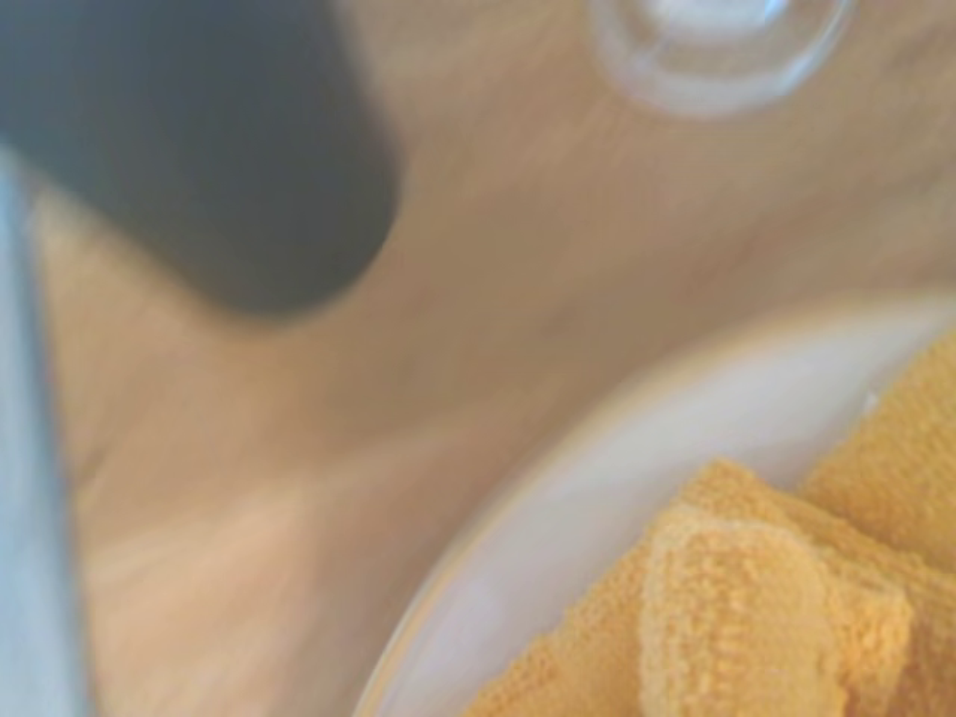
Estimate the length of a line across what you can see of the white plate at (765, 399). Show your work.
Real size ≈ 14.8 cm
Edge pixels: (382, 657), (908, 300)
Size in pixels = √((908 − 382)² + (657 − 300)²) = 636 px
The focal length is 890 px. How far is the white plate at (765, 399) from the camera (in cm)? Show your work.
Distance from the camera = focal length × real size ÷ size in pixels = 890 × 14.8 ÷ 636 = 20.7 cm
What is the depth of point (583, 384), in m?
0.220
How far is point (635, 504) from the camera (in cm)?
19.7
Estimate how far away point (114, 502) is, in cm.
23.0
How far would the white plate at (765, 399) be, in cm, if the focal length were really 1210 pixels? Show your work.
Distance from the camera = focal length × real size ÷ size in pixels = 1210 × 14.8 ÷ 636 = 28.2 cm
